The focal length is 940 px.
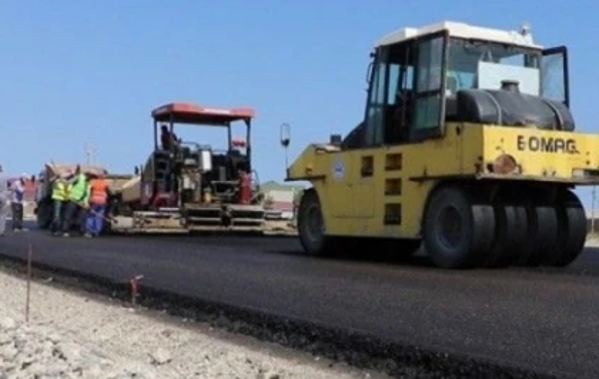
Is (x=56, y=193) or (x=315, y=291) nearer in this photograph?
(x=315, y=291)

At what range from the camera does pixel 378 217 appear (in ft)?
36.1

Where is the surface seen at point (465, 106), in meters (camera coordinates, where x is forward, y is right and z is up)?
(9.96, 1.77, 0.89)

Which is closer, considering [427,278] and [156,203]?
[427,278]

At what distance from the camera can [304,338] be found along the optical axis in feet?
19.9

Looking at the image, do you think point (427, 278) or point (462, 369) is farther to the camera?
point (427, 278)

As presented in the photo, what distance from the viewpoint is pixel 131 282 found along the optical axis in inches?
342

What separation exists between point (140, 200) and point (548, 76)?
1237 cm

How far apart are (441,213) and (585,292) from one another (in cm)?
288

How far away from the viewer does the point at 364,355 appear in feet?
17.9

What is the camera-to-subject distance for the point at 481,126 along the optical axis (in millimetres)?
9498

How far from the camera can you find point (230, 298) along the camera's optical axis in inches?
302

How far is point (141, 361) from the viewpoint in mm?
6161

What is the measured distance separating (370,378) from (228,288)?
3458 millimetres

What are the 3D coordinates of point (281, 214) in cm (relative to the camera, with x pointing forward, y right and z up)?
(2083, -39, -55)

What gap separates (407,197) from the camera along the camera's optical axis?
34.5 ft

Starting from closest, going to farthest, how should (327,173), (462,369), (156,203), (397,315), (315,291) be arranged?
(462,369), (397,315), (315,291), (327,173), (156,203)

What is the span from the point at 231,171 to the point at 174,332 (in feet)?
46.7

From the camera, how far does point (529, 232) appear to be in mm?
10005

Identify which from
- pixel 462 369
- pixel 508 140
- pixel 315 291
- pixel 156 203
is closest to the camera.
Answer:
pixel 462 369

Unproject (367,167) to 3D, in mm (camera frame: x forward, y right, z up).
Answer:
(11213, 811, 265)

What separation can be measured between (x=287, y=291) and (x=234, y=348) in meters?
1.88

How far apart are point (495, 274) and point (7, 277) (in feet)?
19.3
